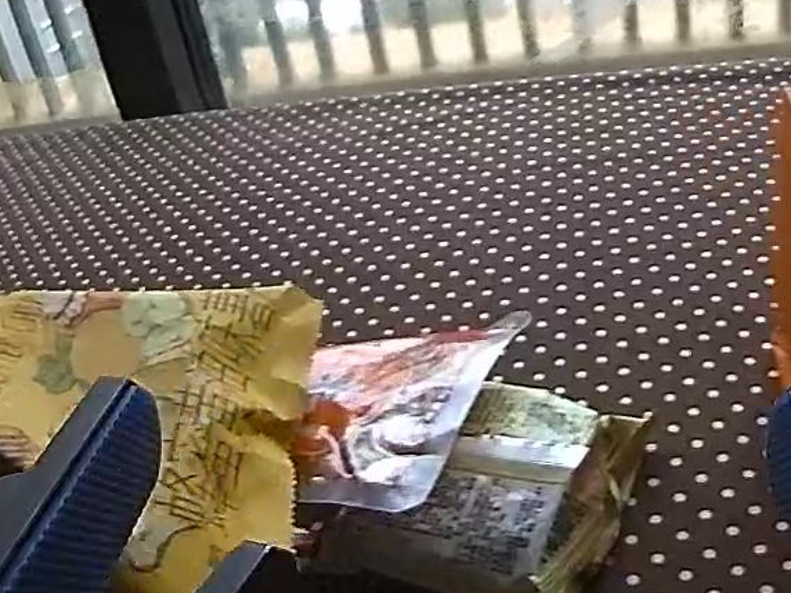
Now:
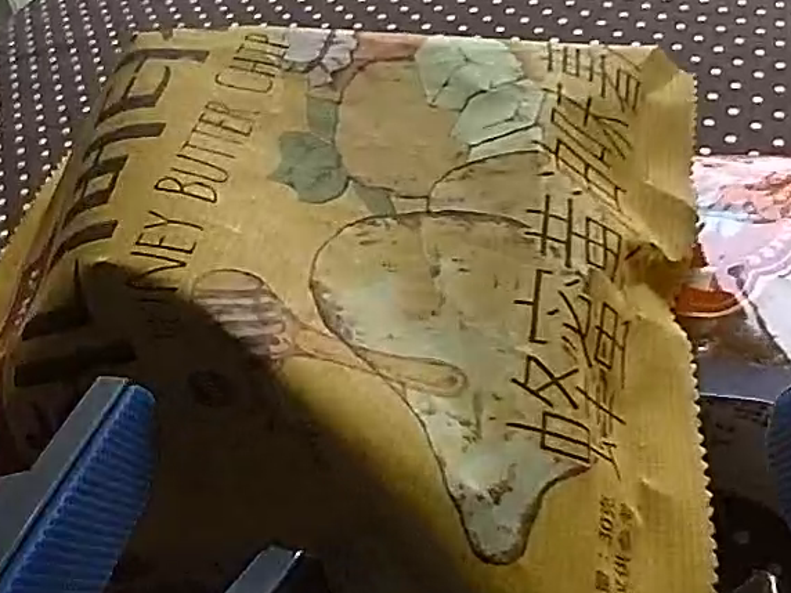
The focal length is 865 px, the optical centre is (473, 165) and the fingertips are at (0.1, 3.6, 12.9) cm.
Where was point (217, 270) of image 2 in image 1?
out of view
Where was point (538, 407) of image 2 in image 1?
[170, 493]
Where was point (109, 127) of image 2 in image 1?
out of view
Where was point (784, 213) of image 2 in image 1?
[381, 382]
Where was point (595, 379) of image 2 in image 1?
[211, 482]
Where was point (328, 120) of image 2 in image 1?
[66, 347]
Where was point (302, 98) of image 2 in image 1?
[52, 335]
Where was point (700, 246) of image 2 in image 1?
[312, 410]
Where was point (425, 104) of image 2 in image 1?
[124, 334]
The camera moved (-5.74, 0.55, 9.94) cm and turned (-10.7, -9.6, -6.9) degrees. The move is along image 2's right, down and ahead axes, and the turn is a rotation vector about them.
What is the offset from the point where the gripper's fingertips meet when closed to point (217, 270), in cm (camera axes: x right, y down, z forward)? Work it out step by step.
Same point in image 1: out of view, so can't triangulate
Estimated depth ~ 11.9 cm
Right of the camera ~ -3.7 cm
Down from the camera ~ 1.5 cm
From the fingertips = (right, down, depth) - fingertips = (-3.7, 1.5, 11.9) - (0.1, 3.6, 12.9) = (-3.8, -2.1, -1.0) cm
Between the fingers? no
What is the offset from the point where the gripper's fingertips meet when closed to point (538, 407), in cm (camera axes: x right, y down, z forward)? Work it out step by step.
Same point in image 1: (170, 493)
Lens distortion: too large to triangulate
Estimated depth ~ 11.7 cm
Right of the camera = (x - centre x) * depth / focal length = (538 - 473) * 11.7 / 865 = 0.9 cm
Down from the camera = (y - centre y) * depth / focal length = (407 - 165) * 11.7 / 865 = 3.3 cm
From the fingertips = (right, down, depth) - fingertips = (0.9, 3.3, 11.7) - (0.1, 3.6, 12.9) = (0.8, -0.3, -1.2) cm
Between the fingers? yes
